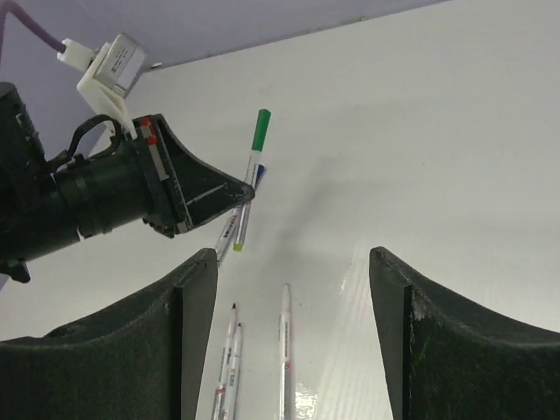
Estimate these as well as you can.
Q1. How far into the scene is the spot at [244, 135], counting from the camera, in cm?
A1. Roughly 55.0 cm from the viewpoint.

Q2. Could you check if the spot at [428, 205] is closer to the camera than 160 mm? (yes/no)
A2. no

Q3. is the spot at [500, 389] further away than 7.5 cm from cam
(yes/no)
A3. no

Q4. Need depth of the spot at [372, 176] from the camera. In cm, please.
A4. That's 40.3 cm.

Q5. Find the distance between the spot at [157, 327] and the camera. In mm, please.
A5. The spot at [157, 327] sits about 86 mm away.

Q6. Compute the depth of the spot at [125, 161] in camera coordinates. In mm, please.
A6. Somewhere near 301 mm.

